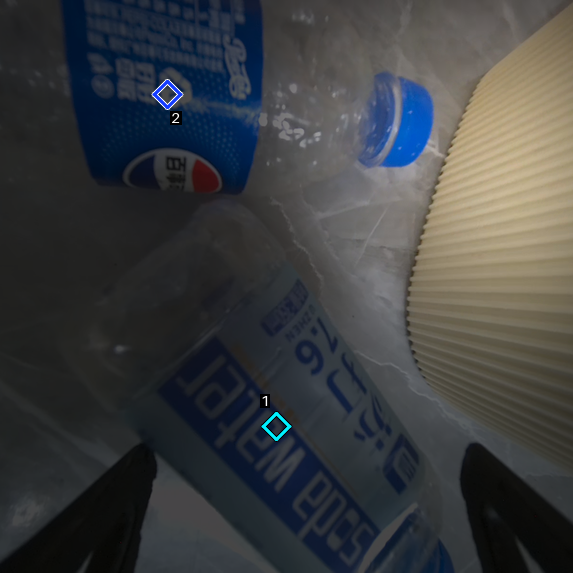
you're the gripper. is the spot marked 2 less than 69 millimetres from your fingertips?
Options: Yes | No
No
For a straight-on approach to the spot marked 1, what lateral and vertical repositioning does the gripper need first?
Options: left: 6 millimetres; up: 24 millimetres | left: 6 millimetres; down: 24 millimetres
left: 6 millimetres; up: 24 millimetres
